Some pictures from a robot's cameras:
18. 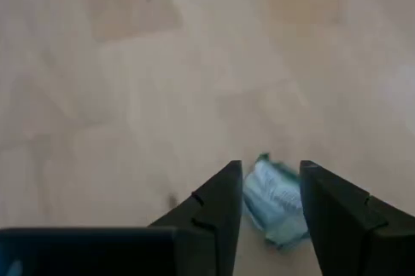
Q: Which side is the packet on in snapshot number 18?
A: right
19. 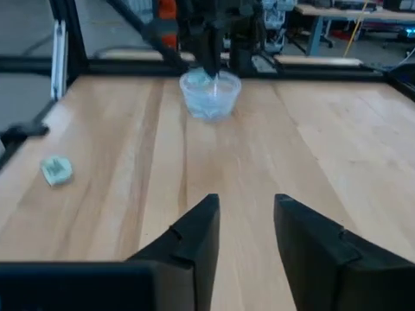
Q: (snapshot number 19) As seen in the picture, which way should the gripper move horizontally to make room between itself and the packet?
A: right
